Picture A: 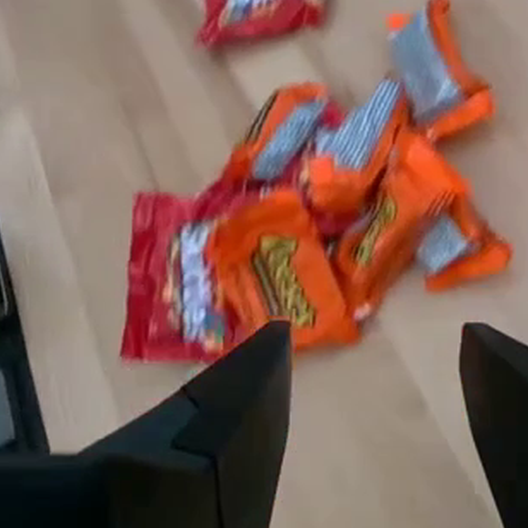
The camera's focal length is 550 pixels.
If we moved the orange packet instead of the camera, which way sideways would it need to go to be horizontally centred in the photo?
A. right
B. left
B
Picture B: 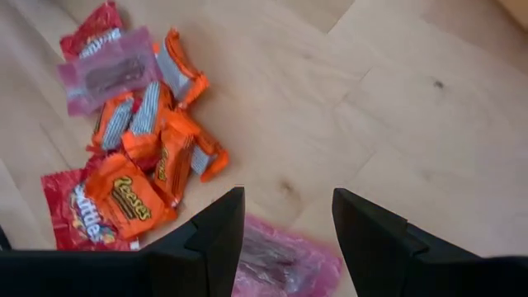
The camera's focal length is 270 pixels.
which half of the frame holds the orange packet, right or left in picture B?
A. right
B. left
B
